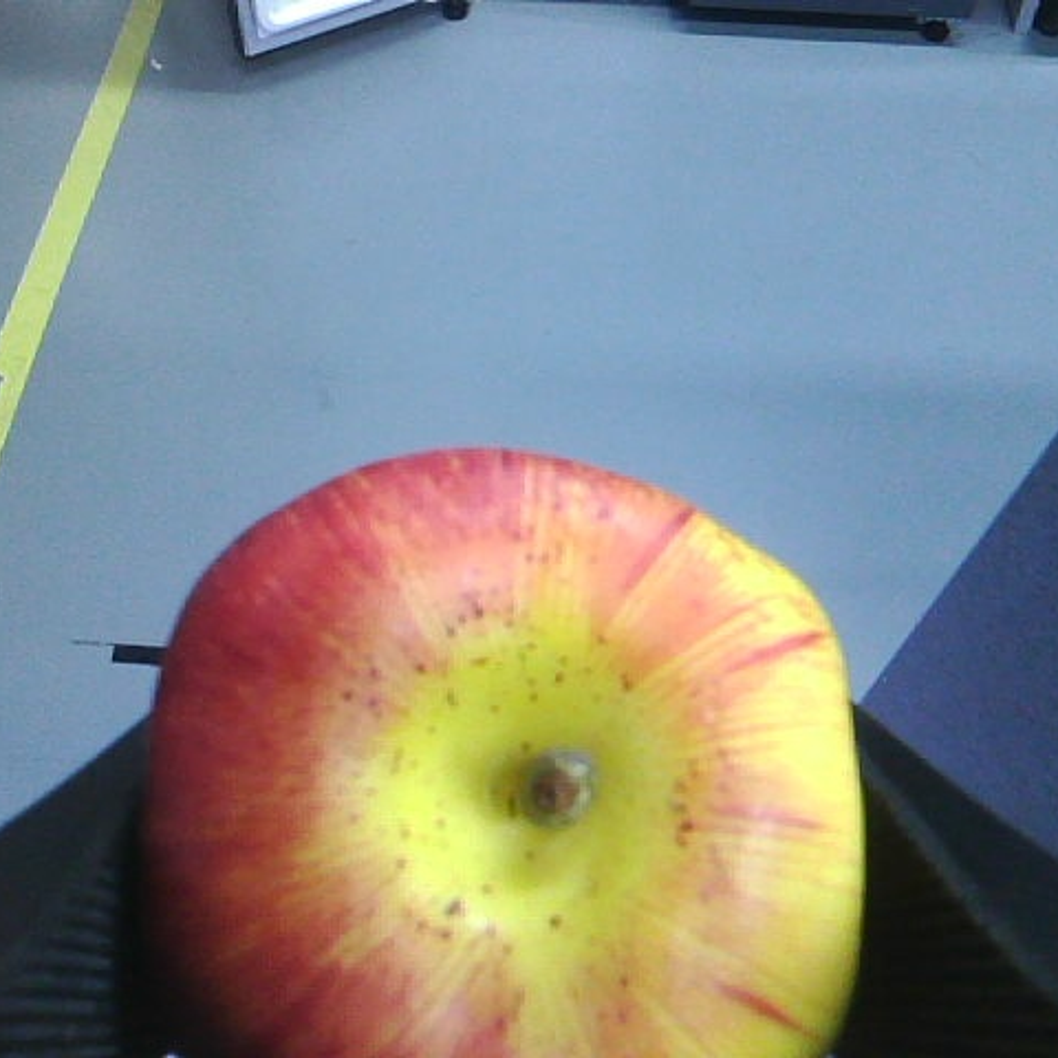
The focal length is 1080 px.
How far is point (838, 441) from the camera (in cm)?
137.3
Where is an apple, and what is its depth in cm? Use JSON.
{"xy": [503, 765], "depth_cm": 9.3}
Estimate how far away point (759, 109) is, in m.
1.751
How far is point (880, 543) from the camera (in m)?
1.289
